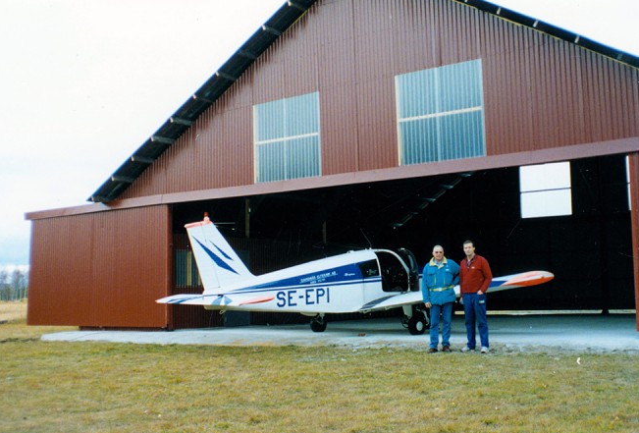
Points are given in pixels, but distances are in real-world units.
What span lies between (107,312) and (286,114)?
766cm

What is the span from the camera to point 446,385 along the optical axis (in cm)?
784

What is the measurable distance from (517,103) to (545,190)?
52.8 ft

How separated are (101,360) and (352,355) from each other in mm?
4434

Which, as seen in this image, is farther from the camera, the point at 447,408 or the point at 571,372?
the point at 571,372

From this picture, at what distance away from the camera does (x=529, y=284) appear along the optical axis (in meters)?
13.4

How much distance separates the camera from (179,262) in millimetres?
19027

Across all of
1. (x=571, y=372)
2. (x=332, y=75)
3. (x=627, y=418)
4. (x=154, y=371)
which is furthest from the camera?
(x=332, y=75)

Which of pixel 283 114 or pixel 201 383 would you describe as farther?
pixel 283 114

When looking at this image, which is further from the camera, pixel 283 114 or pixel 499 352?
pixel 283 114

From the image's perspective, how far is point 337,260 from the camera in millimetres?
15801

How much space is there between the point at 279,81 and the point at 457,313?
18540 millimetres

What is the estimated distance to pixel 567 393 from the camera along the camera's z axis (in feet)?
23.0

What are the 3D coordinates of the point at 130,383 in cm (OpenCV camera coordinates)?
(-255, 224, 908)

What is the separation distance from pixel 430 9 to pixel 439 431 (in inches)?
418

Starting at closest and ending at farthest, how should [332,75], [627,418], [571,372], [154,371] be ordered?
1. [627,418]
2. [571,372]
3. [154,371]
4. [332,75]

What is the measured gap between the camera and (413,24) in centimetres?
1439

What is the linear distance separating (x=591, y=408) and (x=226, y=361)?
6405mm

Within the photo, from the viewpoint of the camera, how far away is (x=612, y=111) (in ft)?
39.1

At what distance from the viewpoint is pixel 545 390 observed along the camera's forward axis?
7232 mm

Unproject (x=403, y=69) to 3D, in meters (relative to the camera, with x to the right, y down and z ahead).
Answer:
(1.83, -3.20, 14.39)

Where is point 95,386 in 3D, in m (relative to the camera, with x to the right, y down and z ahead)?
(-2.96, 2.25, 8.94)

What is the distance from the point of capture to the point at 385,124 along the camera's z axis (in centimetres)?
1443
